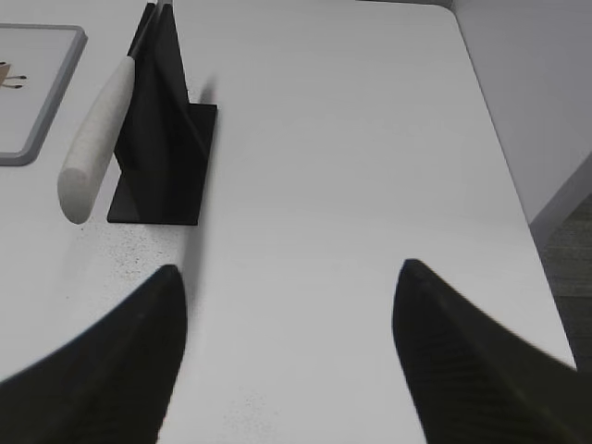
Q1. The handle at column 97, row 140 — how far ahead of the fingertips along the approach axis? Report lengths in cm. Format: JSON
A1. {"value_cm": 15.5}

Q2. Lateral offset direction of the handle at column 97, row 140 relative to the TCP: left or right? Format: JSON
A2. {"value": "left"}

